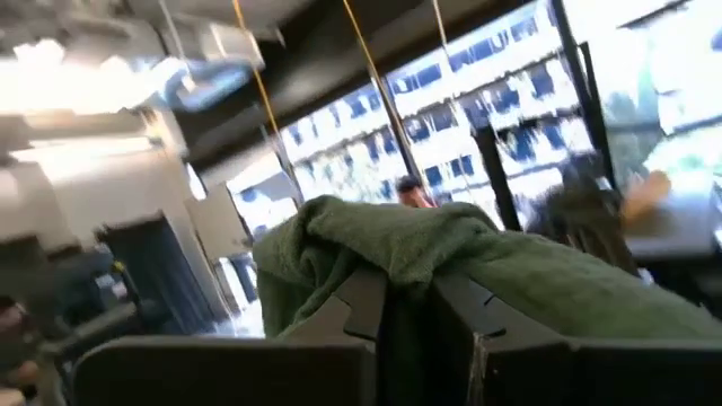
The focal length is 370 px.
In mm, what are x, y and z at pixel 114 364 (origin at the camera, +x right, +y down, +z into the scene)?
(-24, 15, 35)

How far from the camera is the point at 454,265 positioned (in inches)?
3.58

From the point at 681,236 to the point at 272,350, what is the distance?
3.862 feet

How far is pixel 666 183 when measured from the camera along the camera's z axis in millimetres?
1123

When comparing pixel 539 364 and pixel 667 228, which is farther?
pixel 667 228

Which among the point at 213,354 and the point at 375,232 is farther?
the point at 375,232

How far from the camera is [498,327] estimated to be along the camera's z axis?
0.062 metres

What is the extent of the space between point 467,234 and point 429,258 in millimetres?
14

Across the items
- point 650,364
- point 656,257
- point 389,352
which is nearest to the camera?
point 650,364

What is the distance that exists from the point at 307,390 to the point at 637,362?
31mm

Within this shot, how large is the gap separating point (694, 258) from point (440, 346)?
1.036m

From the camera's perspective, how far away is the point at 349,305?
7.1 centimetres

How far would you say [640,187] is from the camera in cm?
115.5

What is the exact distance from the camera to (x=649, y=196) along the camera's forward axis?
1107 millimetres

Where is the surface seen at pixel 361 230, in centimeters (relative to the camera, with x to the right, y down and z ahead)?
(-0.1, 0.6, 9.5)

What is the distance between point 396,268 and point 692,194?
1456mm

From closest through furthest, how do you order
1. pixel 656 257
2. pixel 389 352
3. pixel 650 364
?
pixel 650 364
pixel 389 352
pixel 656 257

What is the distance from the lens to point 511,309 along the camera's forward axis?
0.069 m

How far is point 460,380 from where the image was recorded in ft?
0.236

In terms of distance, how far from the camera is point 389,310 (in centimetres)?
8.3

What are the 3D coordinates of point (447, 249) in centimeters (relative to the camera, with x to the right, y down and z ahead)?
(2.1, 1.1, 9.0)

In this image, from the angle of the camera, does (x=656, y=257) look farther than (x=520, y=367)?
Yes

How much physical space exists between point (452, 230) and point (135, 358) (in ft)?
0.244
